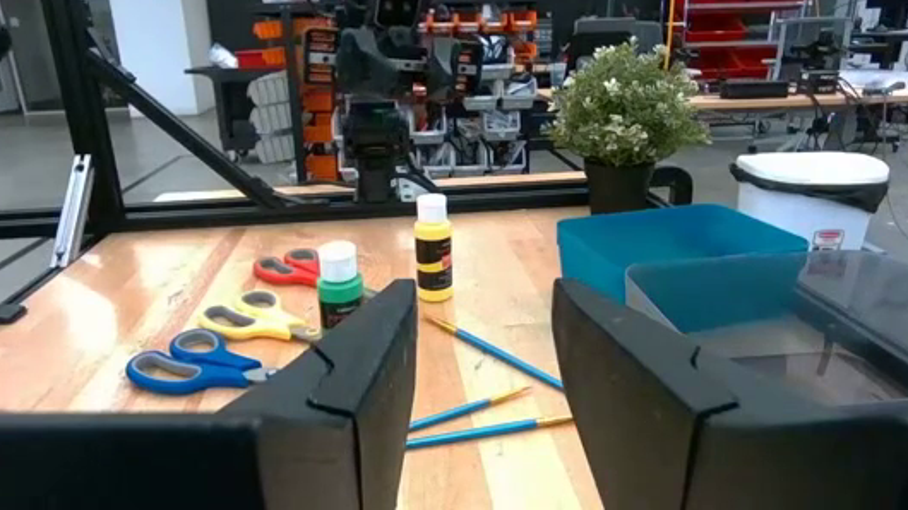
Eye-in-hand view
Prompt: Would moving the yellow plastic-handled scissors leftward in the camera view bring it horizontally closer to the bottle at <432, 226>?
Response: no

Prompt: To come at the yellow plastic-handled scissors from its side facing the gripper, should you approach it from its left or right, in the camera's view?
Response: right

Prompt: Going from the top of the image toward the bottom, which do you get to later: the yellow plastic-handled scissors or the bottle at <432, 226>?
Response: the yellow plastic-handled scissors

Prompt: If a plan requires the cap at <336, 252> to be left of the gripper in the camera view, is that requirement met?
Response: yes

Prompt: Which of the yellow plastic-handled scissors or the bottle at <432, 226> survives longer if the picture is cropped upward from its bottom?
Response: the bottle

